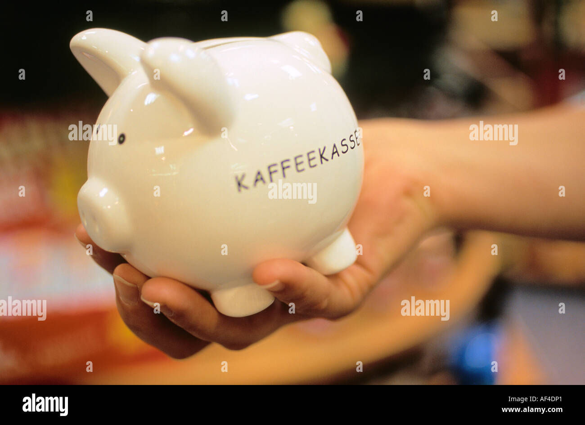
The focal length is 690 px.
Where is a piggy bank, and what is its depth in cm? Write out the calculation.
Location: (220, 159)
Edges: (70, 45), (353, 241)
Size in the image = sqrt((353 - 70)**2 + (241 - 45)**2) = 344 px
Physical size ~ 16.5 cm
Distance from the camera = focal length * physical size / size in the image = 690 * 16.5 / 344 = 33.1 cm
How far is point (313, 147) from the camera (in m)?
0.34
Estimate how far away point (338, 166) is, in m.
0.35
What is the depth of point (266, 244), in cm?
33.9
